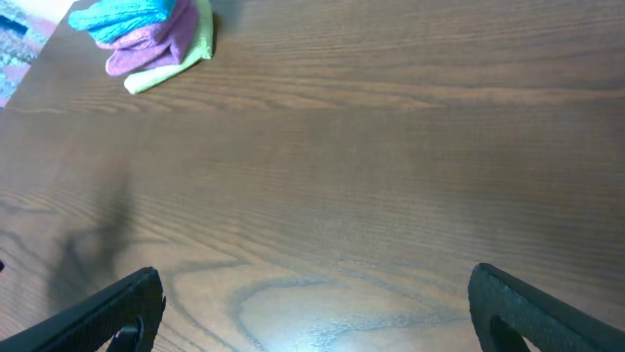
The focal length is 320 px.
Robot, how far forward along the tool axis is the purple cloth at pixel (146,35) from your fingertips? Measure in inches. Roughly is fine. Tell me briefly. Roughly 15 in.
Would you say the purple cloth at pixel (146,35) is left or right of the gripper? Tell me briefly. The purple cloth at pixel (146,35)? left.
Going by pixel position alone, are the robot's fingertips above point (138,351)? Yes.
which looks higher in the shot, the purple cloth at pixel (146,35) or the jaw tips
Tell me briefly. In the shot, the purple cloth at pixel (146,35) appears higher than the jaw tips.
